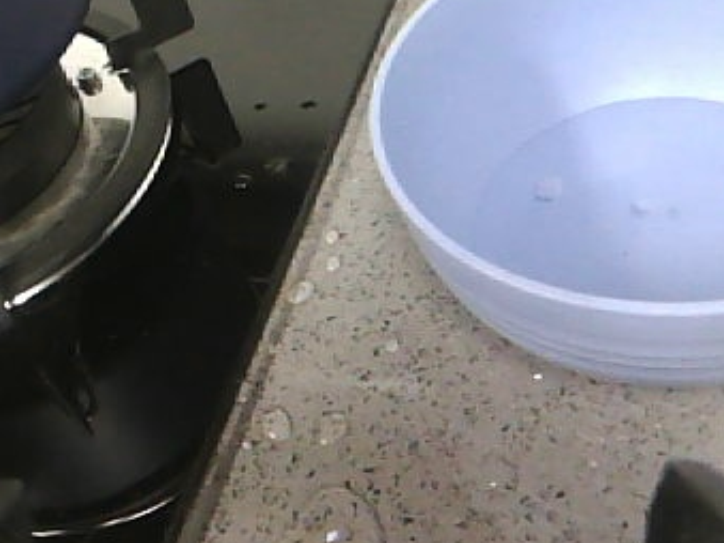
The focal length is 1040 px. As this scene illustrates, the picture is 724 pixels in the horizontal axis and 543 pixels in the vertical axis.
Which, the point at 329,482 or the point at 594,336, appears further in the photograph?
the point at 329,482

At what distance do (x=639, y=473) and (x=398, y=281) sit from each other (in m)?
0.097

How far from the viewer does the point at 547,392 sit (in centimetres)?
29.2

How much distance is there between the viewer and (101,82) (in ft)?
1.321

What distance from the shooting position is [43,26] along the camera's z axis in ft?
1.034

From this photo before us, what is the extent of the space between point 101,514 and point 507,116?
167 millimetres

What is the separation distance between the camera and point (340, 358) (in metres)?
0.314

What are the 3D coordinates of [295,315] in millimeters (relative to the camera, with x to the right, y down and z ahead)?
(-21, 14, 329)

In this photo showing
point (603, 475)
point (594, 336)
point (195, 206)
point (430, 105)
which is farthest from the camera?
point (195, 206)

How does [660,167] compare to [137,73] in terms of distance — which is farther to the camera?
[137,73]

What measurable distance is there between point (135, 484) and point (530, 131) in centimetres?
16.0

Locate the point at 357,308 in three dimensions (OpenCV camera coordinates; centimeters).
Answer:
(-0.1, 1.2, 32.5)

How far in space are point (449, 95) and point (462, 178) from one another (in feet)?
0.082

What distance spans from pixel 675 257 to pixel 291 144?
142 mm

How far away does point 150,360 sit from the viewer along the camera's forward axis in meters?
0.322

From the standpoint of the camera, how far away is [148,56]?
0.405 metres

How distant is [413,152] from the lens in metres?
0.290

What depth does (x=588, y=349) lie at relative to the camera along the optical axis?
0.235 meters

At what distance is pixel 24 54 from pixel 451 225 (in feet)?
0.448

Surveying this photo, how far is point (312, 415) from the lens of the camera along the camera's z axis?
0.995ft

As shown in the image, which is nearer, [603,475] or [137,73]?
[603,475]

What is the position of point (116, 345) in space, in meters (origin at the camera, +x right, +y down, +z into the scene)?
(-0.078, 0.023, 0.329)

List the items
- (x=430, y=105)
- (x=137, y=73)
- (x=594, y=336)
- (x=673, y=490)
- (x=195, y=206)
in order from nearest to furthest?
(x=673, y=490) < (x=594, y=336) < (x=430, y=105) < (x=195, y=206) < (x=137, y=73)
